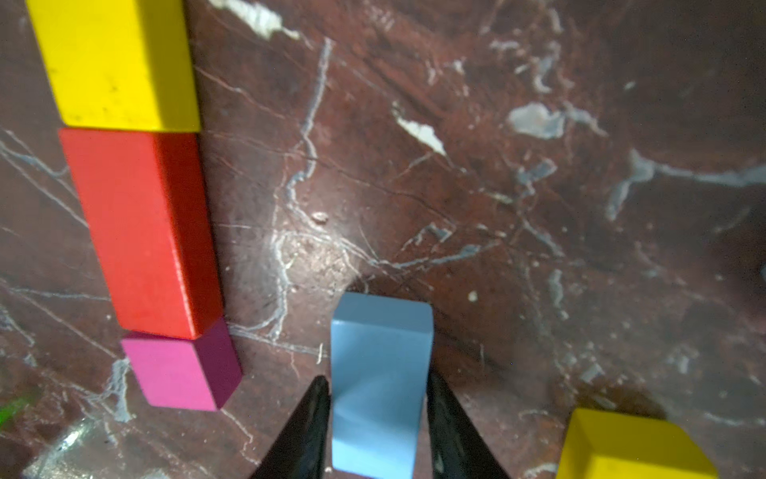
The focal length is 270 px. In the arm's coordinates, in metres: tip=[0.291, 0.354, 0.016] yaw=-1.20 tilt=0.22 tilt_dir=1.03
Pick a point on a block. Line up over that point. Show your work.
Block: pixel (381, 330)
Where the gripper would land: (378, 389)
Offset right in the image: about 0.002 m
Offset up in the image: about 0.030 m
Image right, in the arm's axes = (cos(yaw), sin(yaw)) = (cos(-1.20), sin(-1.20)) = (0.362, -0.932)
Image up, in the arm's axes = (-sin(yaw), cos(yaw)) = (0.932, 0.362)
Move = offset right * image right + offset up * image up = 0.002 * (0.362, -0.932) + 0.030 * (0.932, 0.362) = (0.029, 0.009) m
Target = tip + move = (0.291, 0.354) + (0.029, 0.009) = (0.320, 0.363) m
Length of the move = sqrt(0.029^2 + 0.009^2) = 0.030 m
Already lined up (within 0.02 m)? 0.030 >= 0.02, so no
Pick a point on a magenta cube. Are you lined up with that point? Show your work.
Magenta cube: pixel (187, 373)
Where the gripper would land: (378, 389)
Offset right in the image: about -0.066 m
Offset up in the image: about 0.005 m
Image right, in the arm's axes = (cos(yaw), sin(yaw)) = (cos(-1.20), sin(-1.20)) = (0.362, -0.932)
Image up, in the arm's axes = (-sin(yaw), cos(yaw)) = (0.932, 0.362)
Move = offset right * image right + offset up * image up = -0.066 * (0.362, -0.932) + 0.005 * (0.932, 0.362) = (-0.019, 0.063) m
Target = tip + move = (0.291, 0.354) + (-0.019, 0.063) = (0.272, 0.417) m
Length of the move = sqrt((-0.019)^2 + 0.063^2) = 0.066 m
Lined up (within 0.02 m)? 0.066 >= 0.02, so no
